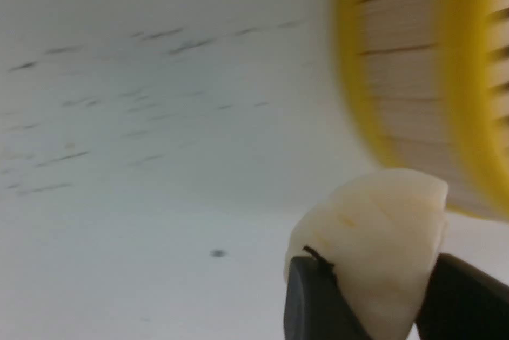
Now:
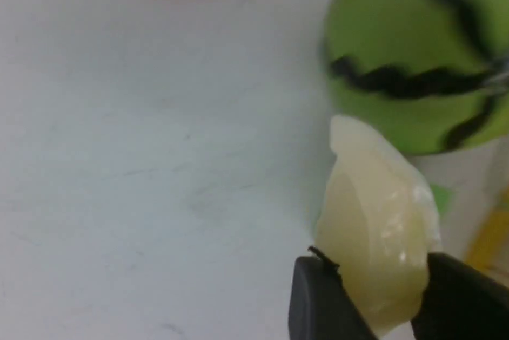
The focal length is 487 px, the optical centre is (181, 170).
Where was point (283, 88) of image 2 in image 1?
out of view
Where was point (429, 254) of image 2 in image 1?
on the gripper
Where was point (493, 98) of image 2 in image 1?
out of view
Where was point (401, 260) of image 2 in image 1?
moved
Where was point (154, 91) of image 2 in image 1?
out of view
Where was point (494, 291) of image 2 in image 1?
on the gripper
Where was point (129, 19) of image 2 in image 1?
out of view
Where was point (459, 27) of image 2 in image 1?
out of view
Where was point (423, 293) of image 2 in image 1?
on the gripper
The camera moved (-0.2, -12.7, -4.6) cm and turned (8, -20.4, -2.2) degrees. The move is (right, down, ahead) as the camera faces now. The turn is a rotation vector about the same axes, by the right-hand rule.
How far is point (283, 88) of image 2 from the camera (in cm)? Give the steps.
Match in image 1: out of view, so can't triangulate
Estimated depth ≈ 21.4 cm
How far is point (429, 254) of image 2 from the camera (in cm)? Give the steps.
Match in image 1: it moves with the camera, so can't triangulate
Estimated depth ≈ 11.2 cm
